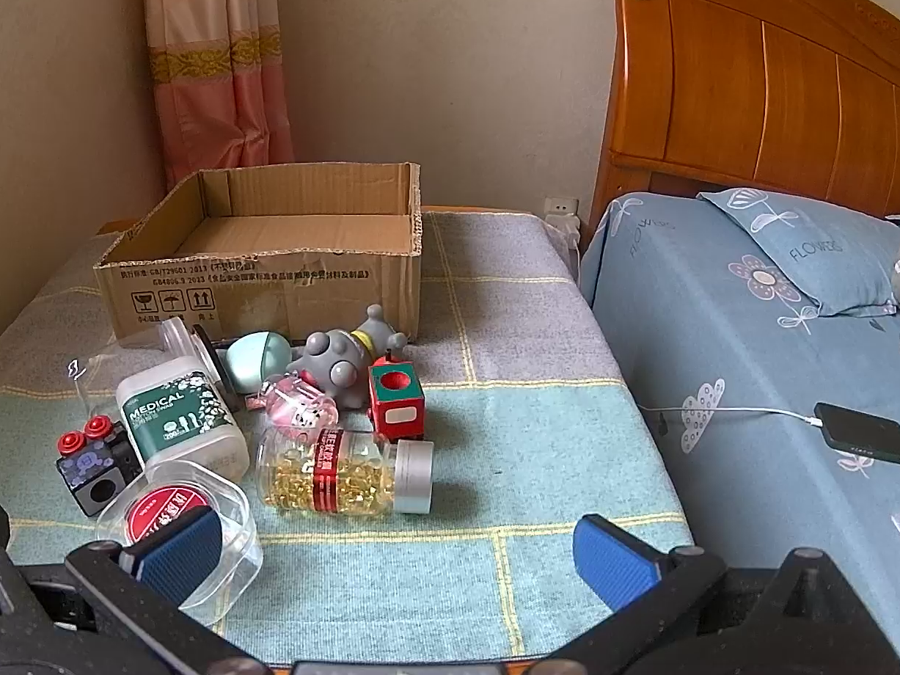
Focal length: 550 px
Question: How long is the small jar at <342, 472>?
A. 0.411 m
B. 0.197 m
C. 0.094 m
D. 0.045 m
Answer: C

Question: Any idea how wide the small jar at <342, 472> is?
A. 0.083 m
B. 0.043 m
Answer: B

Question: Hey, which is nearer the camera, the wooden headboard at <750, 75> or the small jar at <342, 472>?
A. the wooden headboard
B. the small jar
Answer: B

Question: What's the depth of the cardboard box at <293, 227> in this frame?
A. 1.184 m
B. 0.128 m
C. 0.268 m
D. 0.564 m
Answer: D

